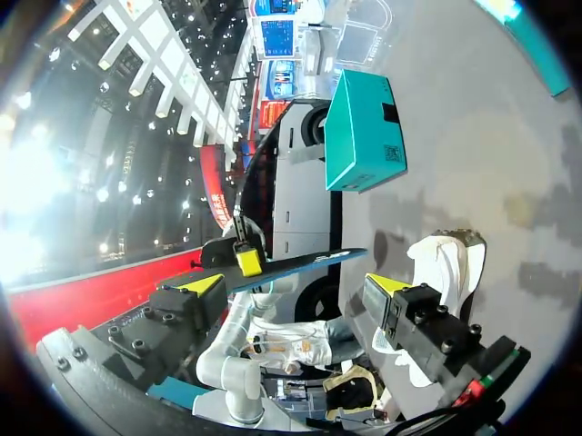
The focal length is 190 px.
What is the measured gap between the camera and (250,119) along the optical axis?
712.1 centimetres

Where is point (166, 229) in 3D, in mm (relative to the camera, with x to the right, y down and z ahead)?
(-4225, 651, 5443)

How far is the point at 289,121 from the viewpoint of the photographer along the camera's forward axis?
2807 millimetres

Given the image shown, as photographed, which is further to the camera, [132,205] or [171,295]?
[132,205]

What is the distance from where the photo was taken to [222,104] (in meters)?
6.934

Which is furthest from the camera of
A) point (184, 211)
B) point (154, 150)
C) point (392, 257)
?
point (184, 211)

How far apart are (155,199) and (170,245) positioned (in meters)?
1.637

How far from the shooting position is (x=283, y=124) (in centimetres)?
280.2

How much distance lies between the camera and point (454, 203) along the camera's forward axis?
24.7 cm

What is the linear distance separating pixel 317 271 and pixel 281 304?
74.0 centimetres

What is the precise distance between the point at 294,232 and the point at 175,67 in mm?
7217

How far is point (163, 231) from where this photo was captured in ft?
17.434

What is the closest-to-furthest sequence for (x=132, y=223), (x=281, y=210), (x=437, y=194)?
(x=437, y=194) < (x=281, y=210) < (x=132, y=223)

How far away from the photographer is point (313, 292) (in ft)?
8.534

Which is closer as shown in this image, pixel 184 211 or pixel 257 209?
pixel 257 209

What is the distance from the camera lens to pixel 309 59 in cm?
510.8

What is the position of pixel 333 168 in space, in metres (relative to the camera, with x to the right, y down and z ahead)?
(0.165, -0.170, 0.768)

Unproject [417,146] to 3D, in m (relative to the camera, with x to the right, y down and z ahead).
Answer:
(0.279, -0.142, 0.350)

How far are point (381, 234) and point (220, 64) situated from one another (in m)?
9.678

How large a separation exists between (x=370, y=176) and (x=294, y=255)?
2.318m

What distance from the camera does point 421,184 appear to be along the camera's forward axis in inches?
13.81

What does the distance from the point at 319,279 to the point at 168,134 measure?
6.551 metres
